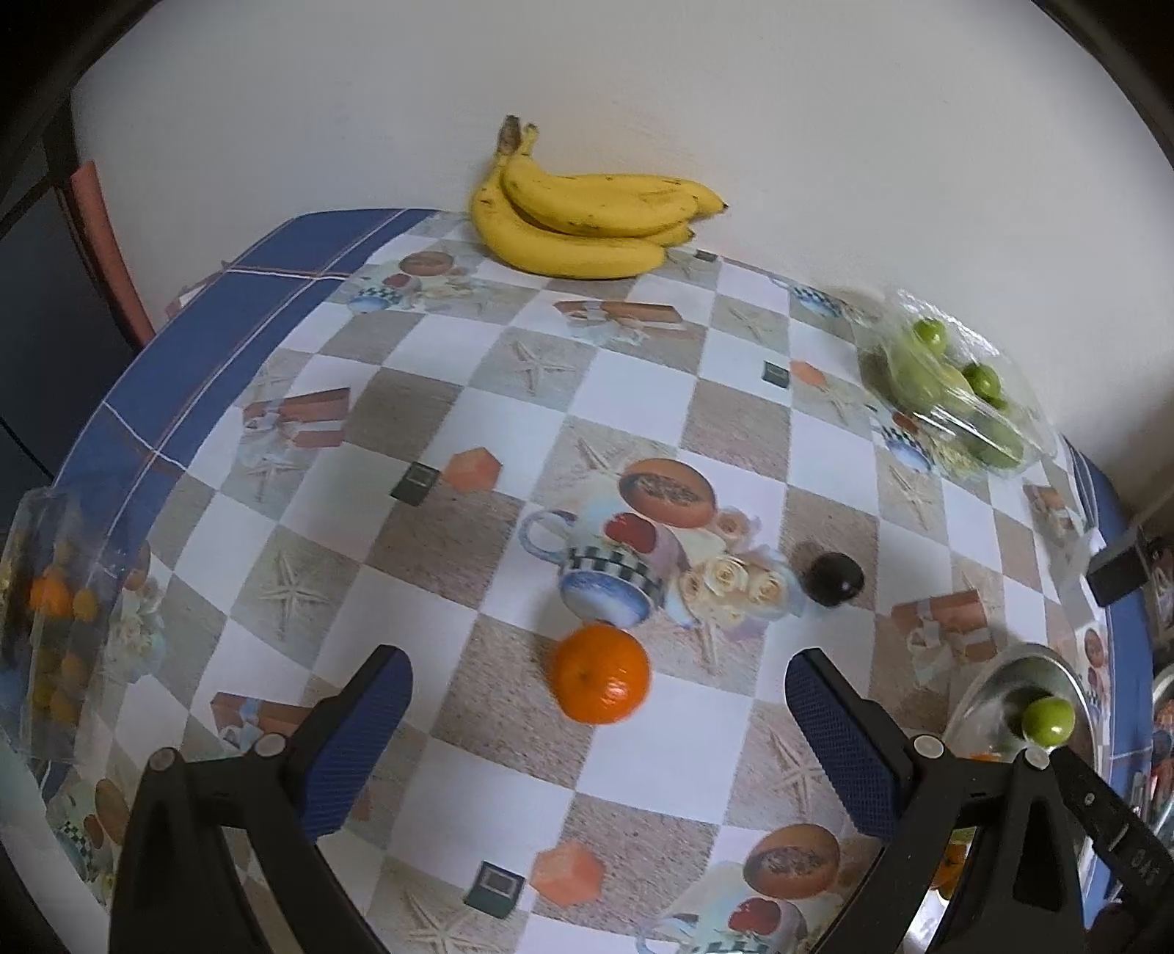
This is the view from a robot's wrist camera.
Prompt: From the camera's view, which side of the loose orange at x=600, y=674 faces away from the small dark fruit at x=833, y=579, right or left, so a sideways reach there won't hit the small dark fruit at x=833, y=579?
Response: left

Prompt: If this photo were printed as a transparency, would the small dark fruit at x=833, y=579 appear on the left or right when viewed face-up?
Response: right

